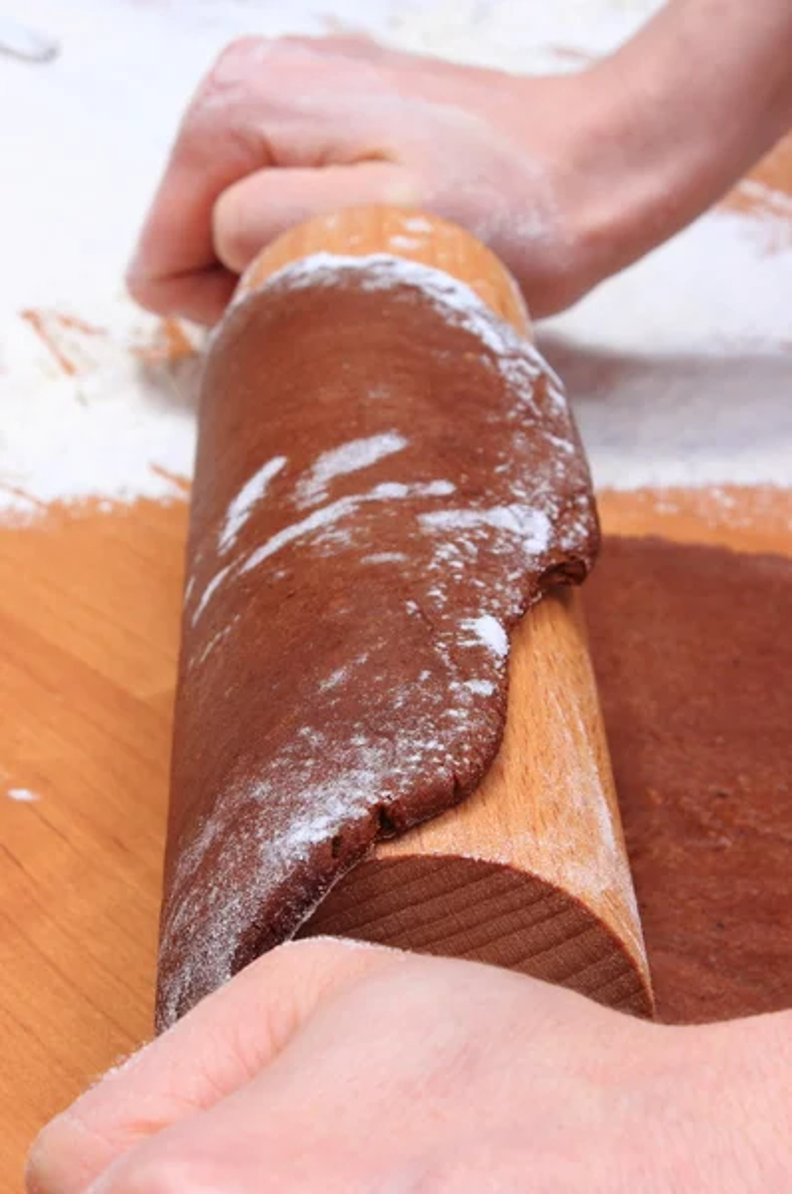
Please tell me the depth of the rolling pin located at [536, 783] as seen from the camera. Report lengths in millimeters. Roughly 462 mm
